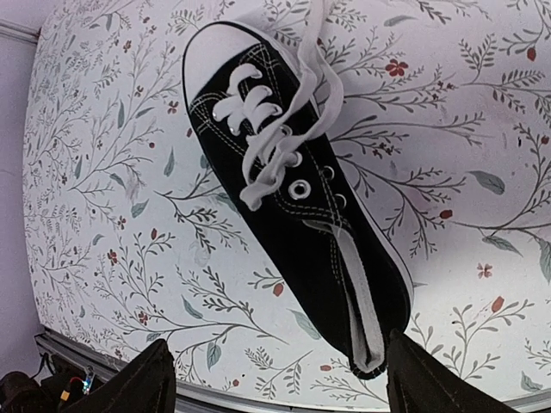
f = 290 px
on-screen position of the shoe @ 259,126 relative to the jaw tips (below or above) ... Above.
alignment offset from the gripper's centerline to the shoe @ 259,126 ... Left by 1.0 cm and up by 5.9 cm.
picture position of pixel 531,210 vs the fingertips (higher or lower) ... Higher.
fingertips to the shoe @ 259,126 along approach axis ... 9.9 cm.
